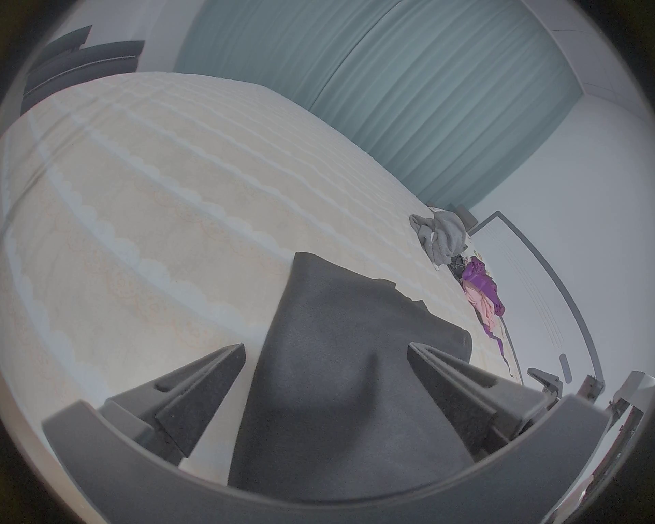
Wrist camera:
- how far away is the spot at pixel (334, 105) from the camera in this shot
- In camera coordinates, the spot at pixel (334, 105) has a depth of 1100 millimeters.
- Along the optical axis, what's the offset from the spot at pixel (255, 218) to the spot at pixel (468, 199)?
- The distance from the camera to the spot at pixel (468, 199) minus the distance to the spot at pixel (255, 218) comes out to 1210 millimeters.
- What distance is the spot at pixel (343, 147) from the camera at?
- Looking through the camera, the spot at pixel (343, 147) is about 686 millimeters away.
